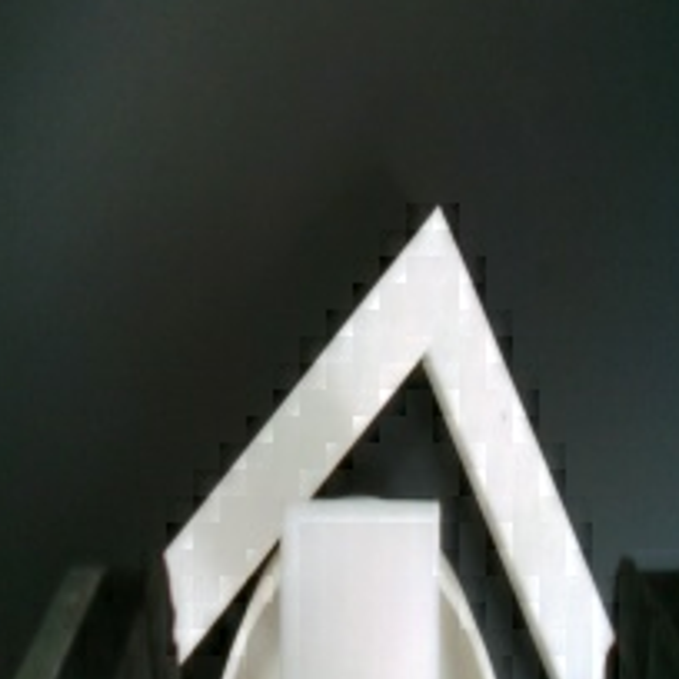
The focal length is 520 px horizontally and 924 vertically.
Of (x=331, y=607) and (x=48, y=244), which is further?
(x=48, y=244)

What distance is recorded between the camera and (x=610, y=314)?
0.205 metres

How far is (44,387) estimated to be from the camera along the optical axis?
8.24 inches

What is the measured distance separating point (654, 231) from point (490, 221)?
6.5cm

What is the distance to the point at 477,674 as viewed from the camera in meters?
0.192

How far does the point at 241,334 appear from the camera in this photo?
0.682ft

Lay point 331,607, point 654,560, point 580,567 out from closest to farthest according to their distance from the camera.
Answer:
point 331,607 < point 580,567 < point 654,560

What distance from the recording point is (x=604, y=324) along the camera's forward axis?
205 mm

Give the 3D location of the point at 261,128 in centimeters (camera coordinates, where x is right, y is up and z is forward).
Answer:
(-3.1, 4.7, 20.8)

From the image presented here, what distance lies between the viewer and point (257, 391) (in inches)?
8.17

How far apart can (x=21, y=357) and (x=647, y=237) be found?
247mm

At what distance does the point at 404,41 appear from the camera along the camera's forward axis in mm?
207

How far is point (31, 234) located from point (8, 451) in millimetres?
48

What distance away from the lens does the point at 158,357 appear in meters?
0.208

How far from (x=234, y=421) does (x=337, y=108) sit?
8.0 cm

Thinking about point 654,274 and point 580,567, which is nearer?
point 580,567

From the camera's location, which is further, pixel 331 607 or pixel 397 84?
pixel 397 84

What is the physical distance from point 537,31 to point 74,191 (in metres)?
0.185

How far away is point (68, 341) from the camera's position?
0.209 meters

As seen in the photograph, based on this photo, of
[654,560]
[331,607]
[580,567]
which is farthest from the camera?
[654,560]

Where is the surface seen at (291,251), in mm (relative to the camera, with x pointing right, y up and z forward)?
(-19, 20, 207)

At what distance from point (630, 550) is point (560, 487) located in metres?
0.031

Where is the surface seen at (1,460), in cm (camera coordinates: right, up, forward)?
(-13.1, -2.7, 21.0)
